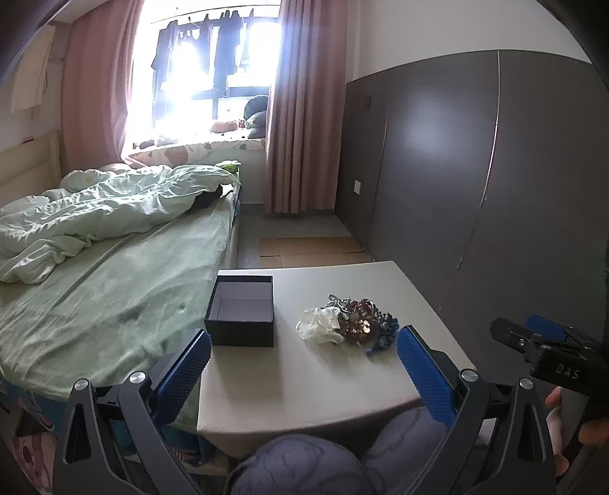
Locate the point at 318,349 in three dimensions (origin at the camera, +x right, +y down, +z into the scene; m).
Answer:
(0.021, 0.142, 0.358)

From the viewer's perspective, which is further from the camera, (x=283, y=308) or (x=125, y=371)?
(x=283, y=308)

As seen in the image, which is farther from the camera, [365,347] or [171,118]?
[171,118]

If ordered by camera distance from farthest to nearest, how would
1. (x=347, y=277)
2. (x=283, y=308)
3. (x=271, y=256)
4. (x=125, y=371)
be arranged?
1. (x=271, y=256)
2. (x=347, y=277)
3. (x=283, y=308)
4. (x=125, y=371)

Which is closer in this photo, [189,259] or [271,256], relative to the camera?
[189,259]

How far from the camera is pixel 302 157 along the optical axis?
1.673 metres

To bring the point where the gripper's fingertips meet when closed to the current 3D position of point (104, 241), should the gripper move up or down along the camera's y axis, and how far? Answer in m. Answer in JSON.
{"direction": "up", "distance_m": 0.102}

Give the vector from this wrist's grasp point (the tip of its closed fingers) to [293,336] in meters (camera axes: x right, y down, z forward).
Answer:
(-0.019, 0.091, 0.249)

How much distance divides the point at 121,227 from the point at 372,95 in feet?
4.956

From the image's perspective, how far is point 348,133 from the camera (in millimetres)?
1596

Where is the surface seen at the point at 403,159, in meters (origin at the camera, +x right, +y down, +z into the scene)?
(0.486, -0.504, 1.011)

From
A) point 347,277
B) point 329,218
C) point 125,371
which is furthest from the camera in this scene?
point 329,218

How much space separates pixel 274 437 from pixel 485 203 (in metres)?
0.827

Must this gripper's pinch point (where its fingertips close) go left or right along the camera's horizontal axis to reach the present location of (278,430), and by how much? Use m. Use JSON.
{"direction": "left", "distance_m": 0.032}

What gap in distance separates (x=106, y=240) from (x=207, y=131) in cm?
198.7

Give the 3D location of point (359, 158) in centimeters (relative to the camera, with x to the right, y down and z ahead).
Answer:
(37.2, -70.7, 147.9)

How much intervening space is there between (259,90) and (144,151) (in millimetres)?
1466

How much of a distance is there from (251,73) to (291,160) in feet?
4.692

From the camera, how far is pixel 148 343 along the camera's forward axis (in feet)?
1.026

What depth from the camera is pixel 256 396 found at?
275 mm

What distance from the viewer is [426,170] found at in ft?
2.821

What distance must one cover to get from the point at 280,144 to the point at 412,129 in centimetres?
100.6

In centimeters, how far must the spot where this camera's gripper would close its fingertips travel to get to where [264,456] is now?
20.4

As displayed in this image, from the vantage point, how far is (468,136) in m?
0.590

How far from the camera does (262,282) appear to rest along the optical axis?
422 millimetres

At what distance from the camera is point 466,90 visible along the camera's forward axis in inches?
20.47

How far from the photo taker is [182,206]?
2.518ft
